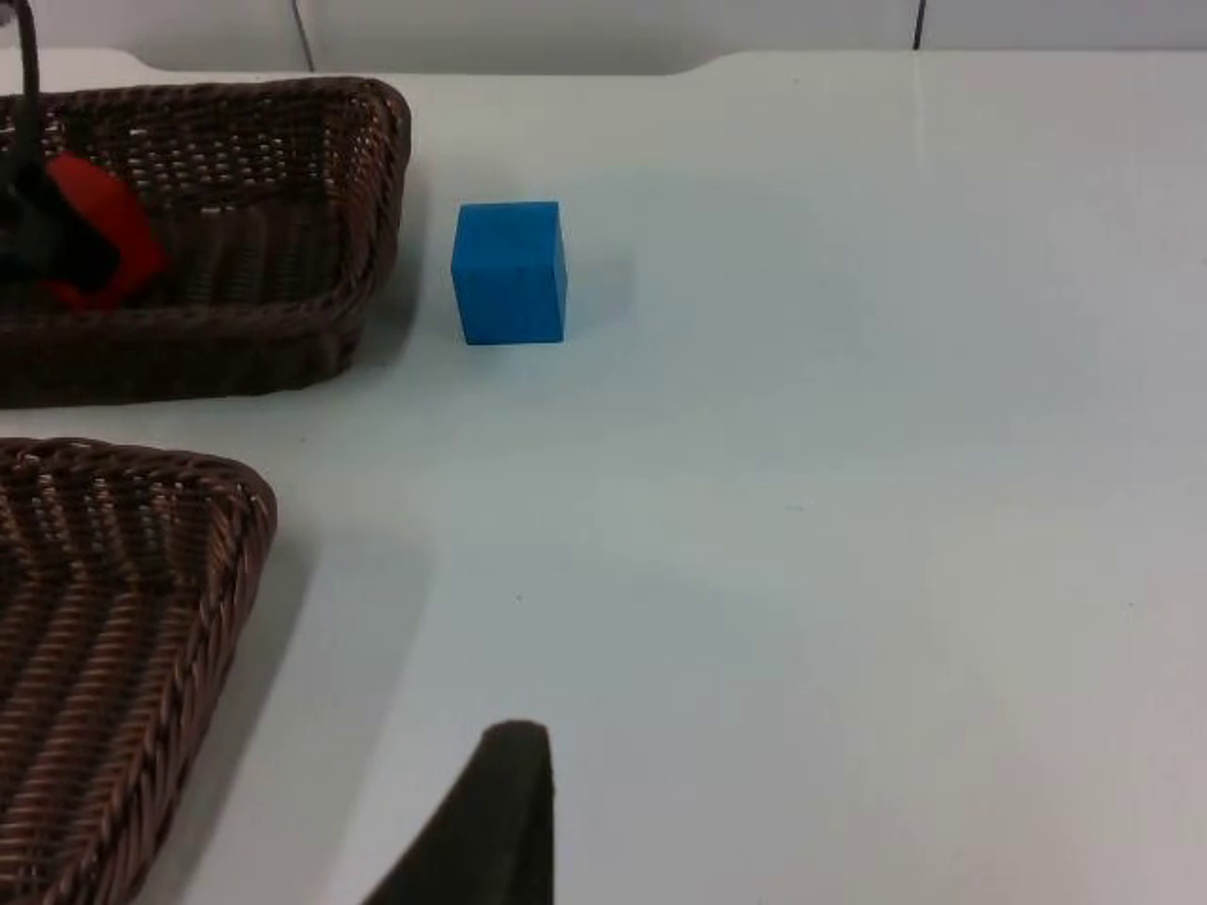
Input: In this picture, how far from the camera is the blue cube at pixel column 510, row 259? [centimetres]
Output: 53.6 centimetres
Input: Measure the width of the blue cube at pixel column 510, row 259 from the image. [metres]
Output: 0.053 metres
